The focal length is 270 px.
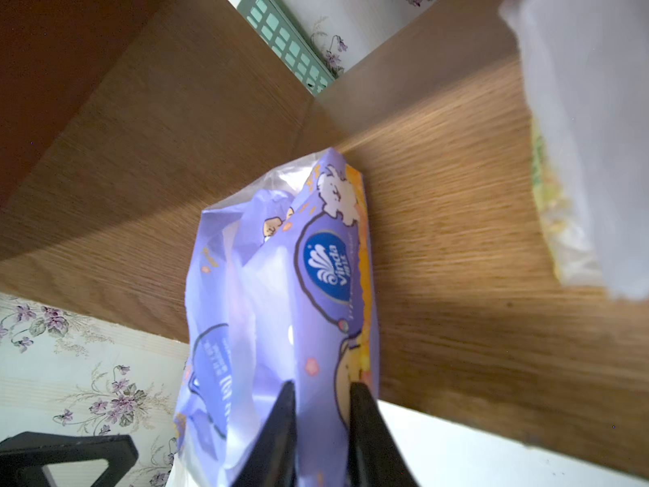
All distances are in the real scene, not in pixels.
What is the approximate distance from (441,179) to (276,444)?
0.12m

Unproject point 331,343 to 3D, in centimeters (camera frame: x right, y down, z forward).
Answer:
(0.2, 3.2, 9.3)

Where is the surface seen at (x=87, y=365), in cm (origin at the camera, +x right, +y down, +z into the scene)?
(-42.7, 20.3, 47.7)

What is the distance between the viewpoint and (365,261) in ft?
0.38

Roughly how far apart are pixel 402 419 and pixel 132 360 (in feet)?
1.71

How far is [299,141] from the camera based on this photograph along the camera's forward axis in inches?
10.39

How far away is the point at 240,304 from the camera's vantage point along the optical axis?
112 millimetres

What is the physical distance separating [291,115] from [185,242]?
0.16 m

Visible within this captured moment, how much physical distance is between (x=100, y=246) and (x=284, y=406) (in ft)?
0.48

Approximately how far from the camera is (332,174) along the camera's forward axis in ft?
0.39

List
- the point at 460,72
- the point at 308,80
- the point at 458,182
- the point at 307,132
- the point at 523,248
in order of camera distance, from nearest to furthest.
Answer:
the point at 523,248, the point at 458,182, the point at 460,72, the point at 307,132, the point at 308,80

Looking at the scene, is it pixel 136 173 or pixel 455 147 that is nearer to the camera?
pixel 455 147

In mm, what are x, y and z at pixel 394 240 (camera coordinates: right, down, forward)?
(34, -1, 135)

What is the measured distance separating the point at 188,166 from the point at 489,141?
0.606ft

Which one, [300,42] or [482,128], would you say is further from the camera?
[300,42]

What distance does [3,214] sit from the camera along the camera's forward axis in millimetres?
129

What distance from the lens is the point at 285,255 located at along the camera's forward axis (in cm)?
10.1

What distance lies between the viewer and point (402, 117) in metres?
0.17

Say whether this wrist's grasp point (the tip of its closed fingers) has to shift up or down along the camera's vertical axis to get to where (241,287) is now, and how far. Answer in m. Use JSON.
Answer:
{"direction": "up", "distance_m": 0.033}

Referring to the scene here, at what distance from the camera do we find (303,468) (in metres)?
0.07

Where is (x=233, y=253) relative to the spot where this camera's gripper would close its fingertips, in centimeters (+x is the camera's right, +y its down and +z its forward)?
(-4.2, -4.6, 3.5)

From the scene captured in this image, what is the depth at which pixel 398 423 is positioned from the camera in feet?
0.85

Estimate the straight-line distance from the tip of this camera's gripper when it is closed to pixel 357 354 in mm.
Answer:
19

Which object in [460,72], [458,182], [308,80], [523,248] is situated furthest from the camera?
[308,80]

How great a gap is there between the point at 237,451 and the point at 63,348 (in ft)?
1.85

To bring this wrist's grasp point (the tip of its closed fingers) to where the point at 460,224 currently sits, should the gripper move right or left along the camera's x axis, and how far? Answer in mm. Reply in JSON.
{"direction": "right", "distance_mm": 58}

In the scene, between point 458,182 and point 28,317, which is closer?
point 458,182
